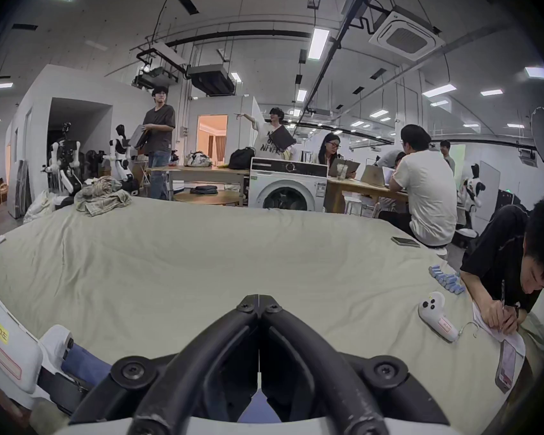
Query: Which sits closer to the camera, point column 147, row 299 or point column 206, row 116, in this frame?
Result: Point column 147, row 299
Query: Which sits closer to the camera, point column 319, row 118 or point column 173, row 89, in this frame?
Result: Point column 173, row 89
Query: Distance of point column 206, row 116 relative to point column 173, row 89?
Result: 1.60 meters
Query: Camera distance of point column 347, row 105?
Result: 7.19 meters
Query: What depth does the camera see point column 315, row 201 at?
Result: 1.38 meters
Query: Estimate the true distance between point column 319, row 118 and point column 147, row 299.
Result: 8.88 meters
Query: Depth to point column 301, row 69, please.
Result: 5.89 meters
